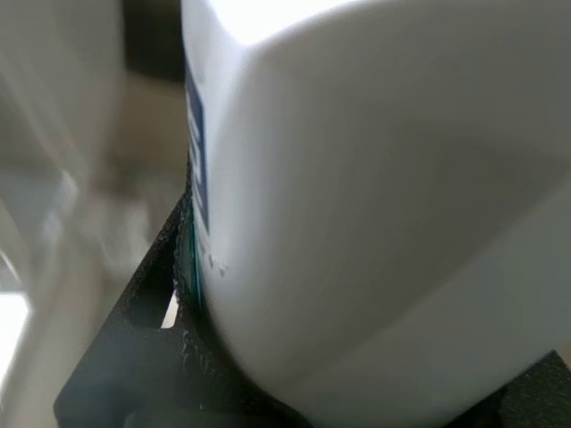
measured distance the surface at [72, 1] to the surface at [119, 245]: 21 inches.
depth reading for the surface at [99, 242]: 30 inches.
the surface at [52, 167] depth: 13 inches.
